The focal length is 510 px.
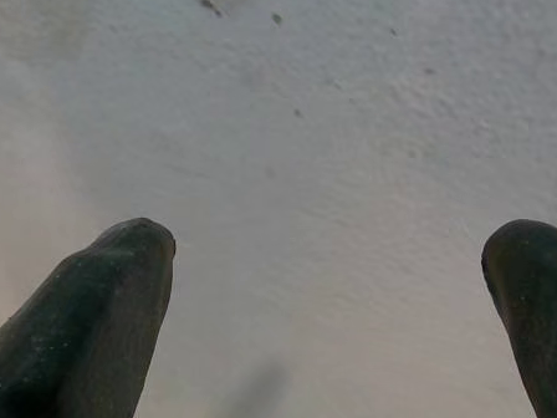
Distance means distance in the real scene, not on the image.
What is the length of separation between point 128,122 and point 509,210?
164 millimetres

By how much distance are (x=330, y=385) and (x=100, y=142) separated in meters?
0.17

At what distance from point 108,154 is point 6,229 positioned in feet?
0.47

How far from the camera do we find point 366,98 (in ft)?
0.55

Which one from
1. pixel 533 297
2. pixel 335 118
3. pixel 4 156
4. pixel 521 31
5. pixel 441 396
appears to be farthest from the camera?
pixel 4 156

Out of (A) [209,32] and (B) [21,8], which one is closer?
(A) [209,32]

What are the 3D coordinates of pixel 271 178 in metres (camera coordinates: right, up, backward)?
(-0.003, 0.013, -0.207)

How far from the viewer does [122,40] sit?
8.20 inches

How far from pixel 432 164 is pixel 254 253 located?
0.320 feet

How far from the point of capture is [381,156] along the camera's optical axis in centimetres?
17.7

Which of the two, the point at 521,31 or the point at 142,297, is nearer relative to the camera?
the point at 142,297

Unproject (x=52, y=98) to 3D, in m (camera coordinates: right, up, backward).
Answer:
(-0.110, 0.054, -0.249)

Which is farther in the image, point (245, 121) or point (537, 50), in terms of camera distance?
point (245, 121)

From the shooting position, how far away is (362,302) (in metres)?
0.22

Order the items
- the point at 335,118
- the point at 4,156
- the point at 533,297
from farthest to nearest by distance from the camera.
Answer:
the point at 4,156 > the point at 335,118 > the point at 533,297

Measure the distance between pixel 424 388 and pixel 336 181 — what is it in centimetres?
10.6

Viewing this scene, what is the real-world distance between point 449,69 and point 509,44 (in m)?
0.02

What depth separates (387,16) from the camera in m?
0.15

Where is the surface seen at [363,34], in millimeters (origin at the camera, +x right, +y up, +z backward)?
(27, 55, -158)

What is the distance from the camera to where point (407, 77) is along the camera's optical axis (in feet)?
0.52

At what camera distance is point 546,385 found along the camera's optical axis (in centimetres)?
8.0

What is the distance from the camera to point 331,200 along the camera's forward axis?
19.8 centimetres

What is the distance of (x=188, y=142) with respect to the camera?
8.64 inches
